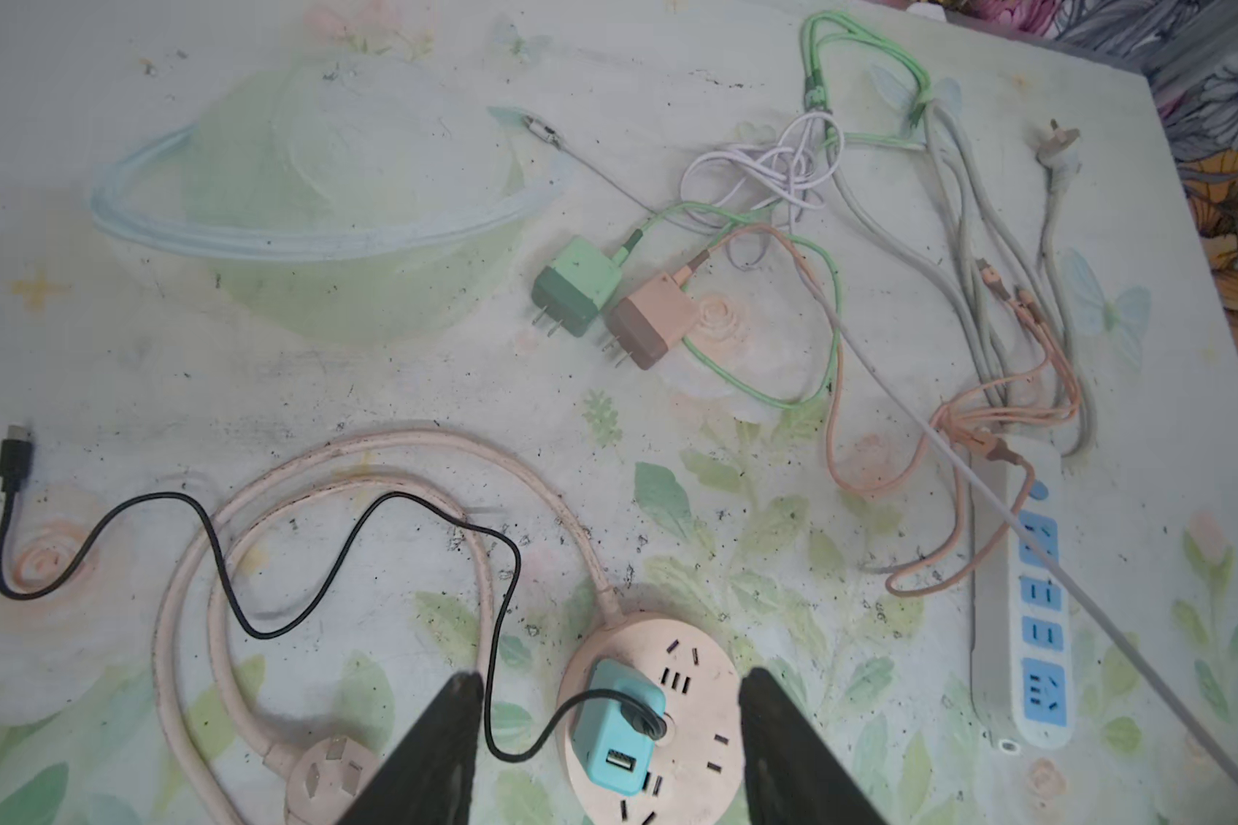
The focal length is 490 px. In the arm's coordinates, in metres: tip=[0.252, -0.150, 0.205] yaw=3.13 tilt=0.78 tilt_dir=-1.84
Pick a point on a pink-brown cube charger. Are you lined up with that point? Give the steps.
Pink-brown cube charger: pixel (650, 322)
Spot straight below the gripper: (524, 620)
Gap right in the picture ≈ 0.068 m
Gap up in the picture ≈ 0.162 m
Picture right, in the arm's axes = (cos(yaw), sin(yaw)) = (cos(3.13), sin(3.13)) = (-1.000, 0.012)
Picture up, in the arm's axes = (-sin(yaw), cos(yaw)) = (-0.012, -1.000)
Move = gap right × picture right + gap up × picture up = 0.068 × (-1.000, 0.012) + 0.162 × (-0.012, -1.000) = (-0.070, -0.161) m
New position = tip + move = (0.252, -0.150) + (-0.070, -0.161) = (0.182, -0.311) m
Length of the move = √((-0.070)² + (-0.161)²) = 0.176 m
Lined up (within 0.02 m)? 0.176 ≥ 0.02, so no
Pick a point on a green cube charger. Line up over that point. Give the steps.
Green cube charger: pixel (574, 287)
Spot straight below the gripper: (524, 620)
Gap right in the picture ≈ 0.020 m
Gap up in the picture ≈ 0.178 m
Picture right, in the arm's axes = (cos(yaw), sin(yaw)) = (cos(3.13), sin(3.13)) = (-1.000, 0.012)
Picture up, in the arm's axes = (-sin(yaw), cos(yaw)) = (-0.012, -1.000)
Move = gap right × picture right + gap up × picture up = 0.020 × (-1.000, 0.012) + 0.178 × (-0.012, -1.000) = (-0.022, -0.178) m
New position = tip + move = (0.252, -0.150) + (-0.022, -0.178) = (0.230, -0.328) m
Length of the move = √((-0.022)² + (-0.178)²) = 0.179 m
Lined up before moving (within 0.02 m)? 0.179 ≥ 0.02, so no
